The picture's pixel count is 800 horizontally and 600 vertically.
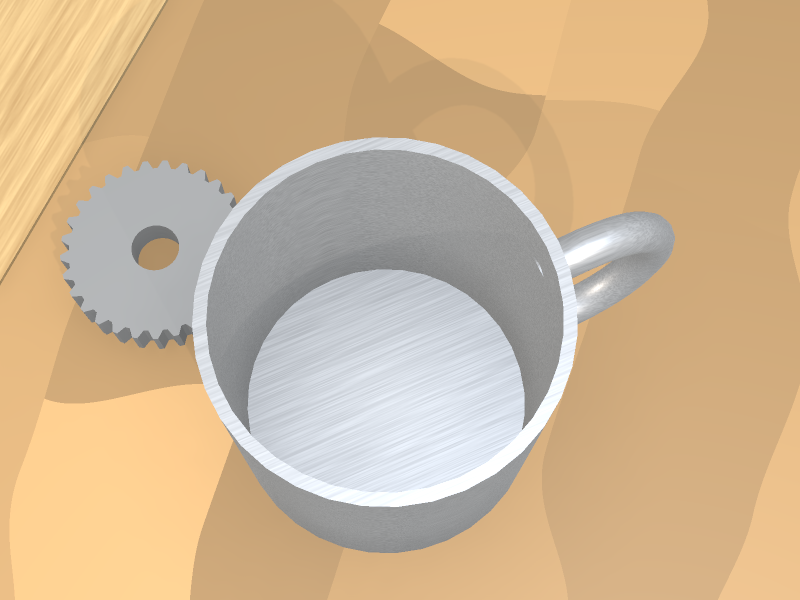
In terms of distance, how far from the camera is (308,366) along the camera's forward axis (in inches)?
14.19

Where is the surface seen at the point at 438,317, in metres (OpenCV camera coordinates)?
(0.011, 0.005, 0.365)

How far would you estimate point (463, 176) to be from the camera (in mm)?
292

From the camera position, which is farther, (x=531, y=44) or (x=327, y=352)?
(x=531, y=44)

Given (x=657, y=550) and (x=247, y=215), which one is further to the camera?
(x=657, y=550)

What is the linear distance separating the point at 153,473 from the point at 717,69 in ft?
0.681

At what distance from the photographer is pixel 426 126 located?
38.7 centimetres

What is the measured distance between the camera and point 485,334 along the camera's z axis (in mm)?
363

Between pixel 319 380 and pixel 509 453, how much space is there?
0.335 ft

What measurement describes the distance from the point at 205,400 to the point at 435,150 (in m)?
0.115

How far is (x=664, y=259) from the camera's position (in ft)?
1.047

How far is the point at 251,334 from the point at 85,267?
56mm

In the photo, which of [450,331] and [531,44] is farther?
[531,44]

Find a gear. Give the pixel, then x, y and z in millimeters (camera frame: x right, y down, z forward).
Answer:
(122, 239), at (-79, -17, 364)

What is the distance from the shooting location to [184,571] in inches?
13.67

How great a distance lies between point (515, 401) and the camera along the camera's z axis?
14.09 inches

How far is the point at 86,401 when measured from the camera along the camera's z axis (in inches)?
14.21

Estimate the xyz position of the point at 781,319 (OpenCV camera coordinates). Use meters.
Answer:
(0.110, 0.006, 0.370)
